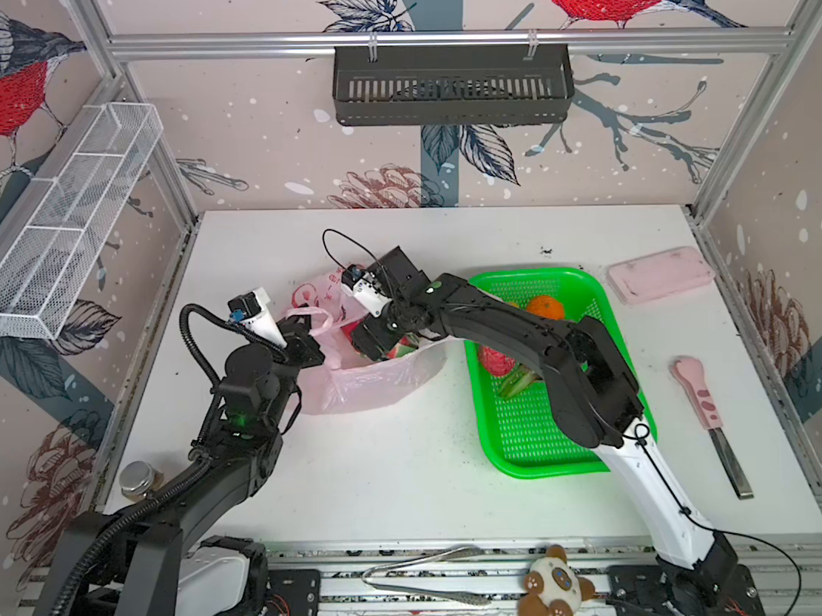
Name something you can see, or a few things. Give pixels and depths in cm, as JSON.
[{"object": "metal tongs", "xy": [377, 576], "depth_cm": 77.4}, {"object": "brown white plush toy", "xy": [553, 589], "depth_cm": 72.5}, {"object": "white wire mesh shelf", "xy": [42, 280], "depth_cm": 72.7}]
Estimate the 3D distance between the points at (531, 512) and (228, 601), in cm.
44.1
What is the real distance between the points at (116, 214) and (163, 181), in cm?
40.9
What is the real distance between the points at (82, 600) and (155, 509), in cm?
7.9
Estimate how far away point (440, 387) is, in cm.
97.2
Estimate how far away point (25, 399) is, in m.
0.783
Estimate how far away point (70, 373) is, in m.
0.880
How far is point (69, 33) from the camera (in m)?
0.895
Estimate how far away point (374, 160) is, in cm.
119.7
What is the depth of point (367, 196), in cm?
127.3
